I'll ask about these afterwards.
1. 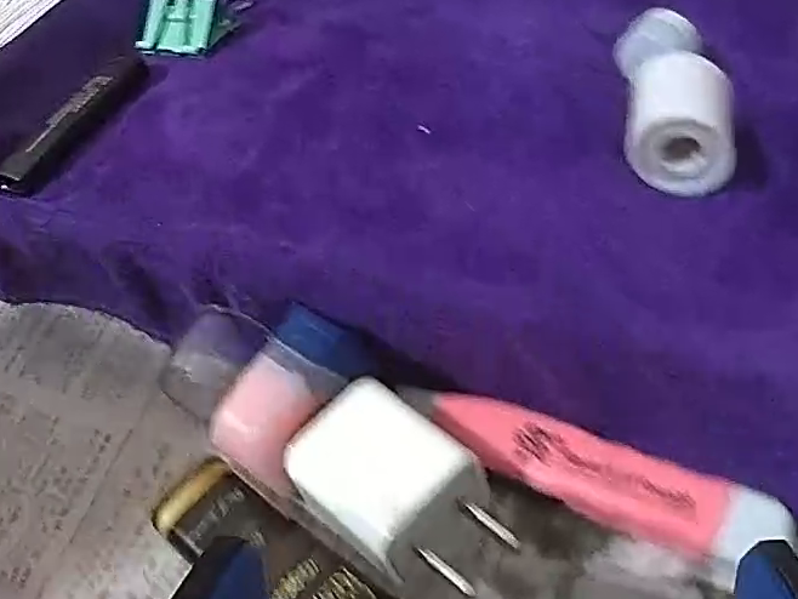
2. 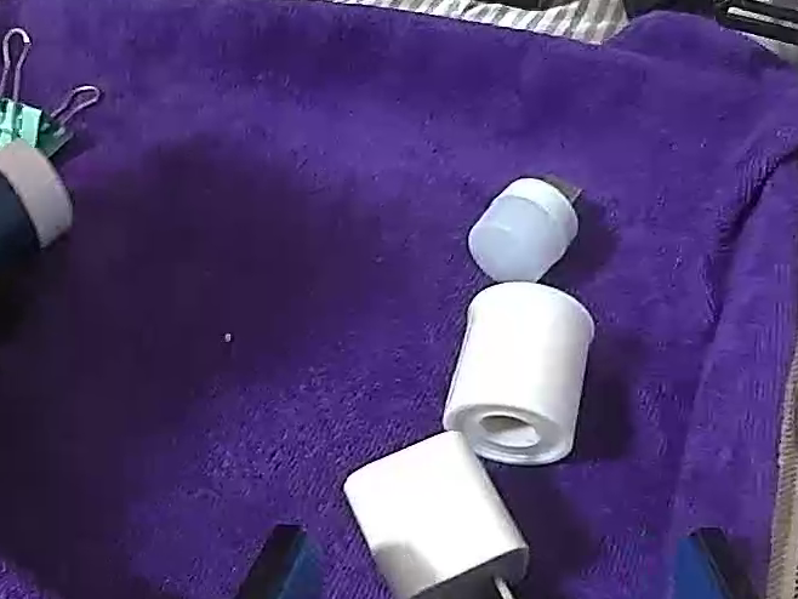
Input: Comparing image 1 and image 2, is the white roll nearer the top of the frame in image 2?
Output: No.
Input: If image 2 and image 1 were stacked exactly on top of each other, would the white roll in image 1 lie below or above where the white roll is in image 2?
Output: Above.
